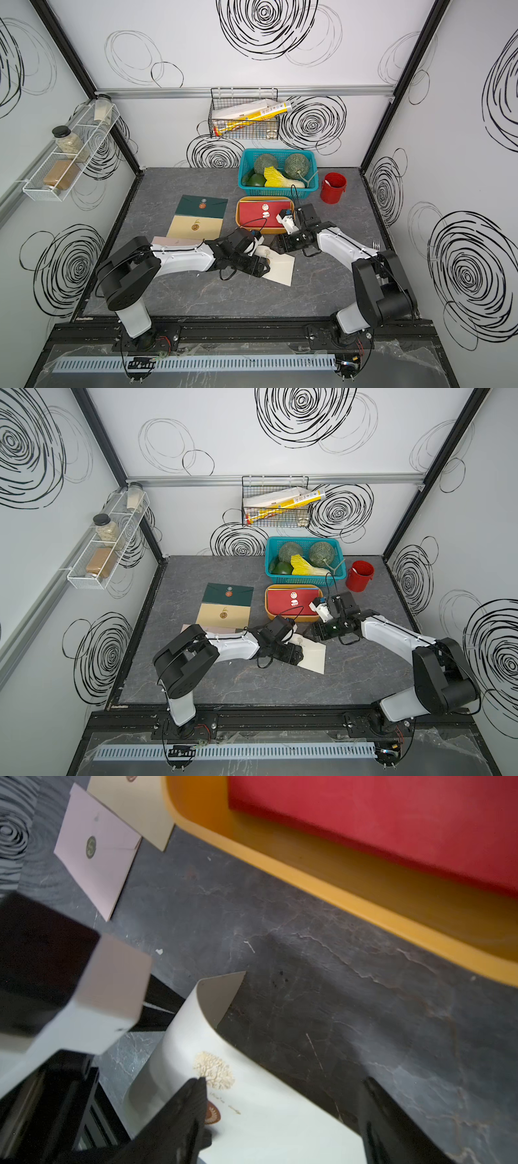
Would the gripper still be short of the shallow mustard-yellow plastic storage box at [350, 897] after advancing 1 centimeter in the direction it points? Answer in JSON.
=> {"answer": true}
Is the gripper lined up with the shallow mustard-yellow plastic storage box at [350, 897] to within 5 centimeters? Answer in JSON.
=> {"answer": false}
